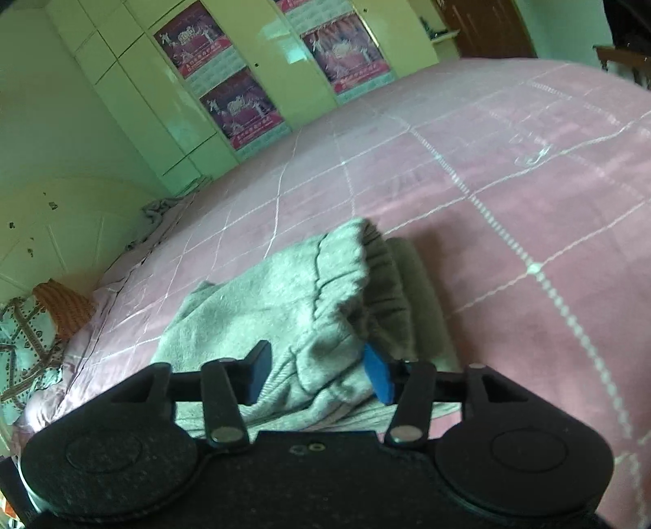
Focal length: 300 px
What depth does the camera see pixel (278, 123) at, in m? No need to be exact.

1.85 m

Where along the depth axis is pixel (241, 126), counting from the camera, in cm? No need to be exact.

185 cm

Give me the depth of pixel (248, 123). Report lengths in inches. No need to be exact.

72 in

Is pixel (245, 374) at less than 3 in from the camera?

no

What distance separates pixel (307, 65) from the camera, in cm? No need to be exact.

160 cm

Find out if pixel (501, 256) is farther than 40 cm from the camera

no

